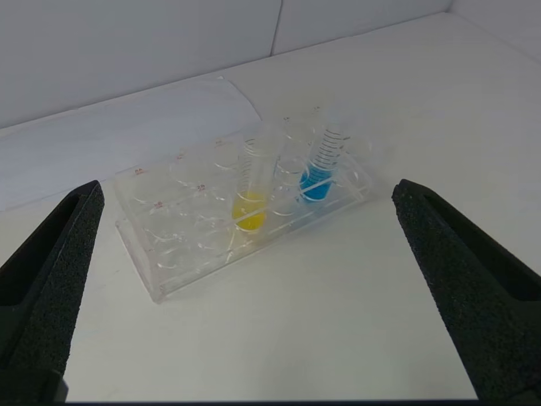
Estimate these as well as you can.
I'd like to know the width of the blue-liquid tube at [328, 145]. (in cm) 2.3 cm
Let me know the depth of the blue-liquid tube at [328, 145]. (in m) 0.294 m
